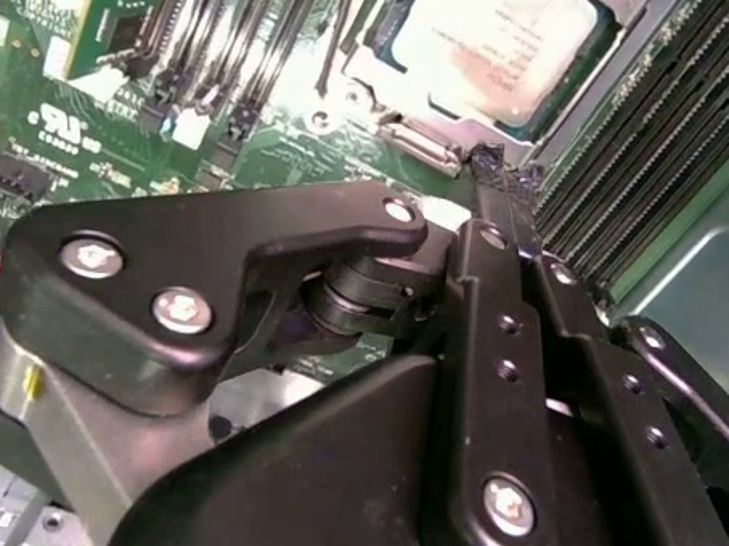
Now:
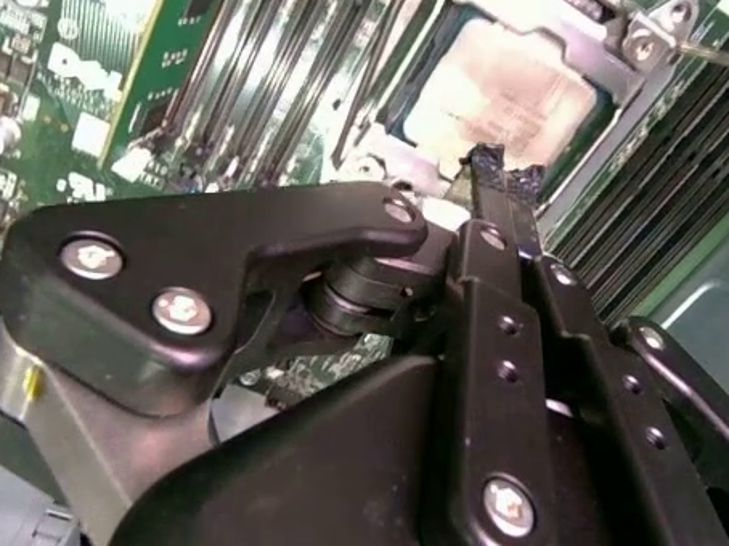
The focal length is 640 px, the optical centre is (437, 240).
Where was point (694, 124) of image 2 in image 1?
[701, 51]
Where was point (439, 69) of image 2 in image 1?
out of view
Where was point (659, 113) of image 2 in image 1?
[664, 38]
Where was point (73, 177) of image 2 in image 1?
[45, 109]
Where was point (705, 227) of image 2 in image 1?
[714, 166]
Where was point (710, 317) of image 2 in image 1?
[719, 261]
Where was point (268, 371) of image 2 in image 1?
hidden
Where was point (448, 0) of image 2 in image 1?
out of view
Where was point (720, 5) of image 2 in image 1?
out of view
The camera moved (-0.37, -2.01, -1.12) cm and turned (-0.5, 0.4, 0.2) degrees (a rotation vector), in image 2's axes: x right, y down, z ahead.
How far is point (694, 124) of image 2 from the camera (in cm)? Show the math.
In image 1: (701, 51)
Lens distortion: small
Corrected for the turn = (701, 51) rotated by (0.5, -0.4, -0.2) degrees = (696, 45)
Shift in y = 45 - 124 = -79 px
Pixels from centre = 45 - 240 = -195 px
Depth = (focal length * move down - pixels from centre * move ahead) / shift = (640 * (-2.01) - (-195) * (-1.12)) / (-79) = (-1286.4 - 218.4) / (-79) = -1504.8 / (-79) = 19.0 cm
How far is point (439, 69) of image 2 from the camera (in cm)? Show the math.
In image 1: out of view, so can't triangulate
Estimated depth ≈ 16.9 cm
